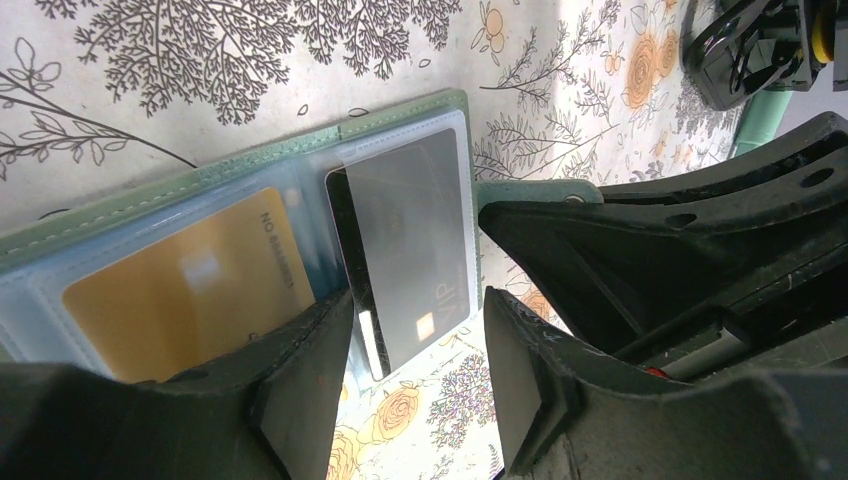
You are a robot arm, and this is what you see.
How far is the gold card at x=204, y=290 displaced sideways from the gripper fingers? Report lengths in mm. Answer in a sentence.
The lateral shift required before the jaws line up with the gold card at x=204, y=290 is 56 mm left.
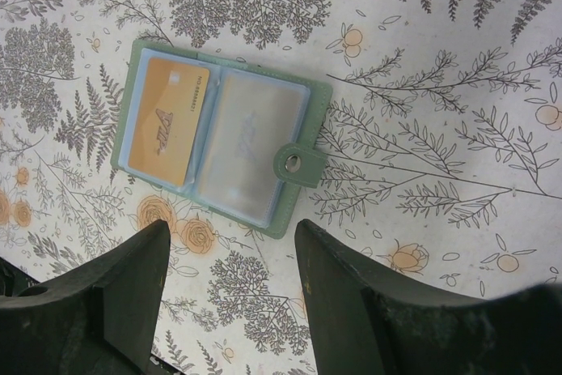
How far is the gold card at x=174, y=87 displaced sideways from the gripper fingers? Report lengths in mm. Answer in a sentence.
The lateral shift required before the jaws line up with the gold card at x=174, y=87 is 42 mm left.
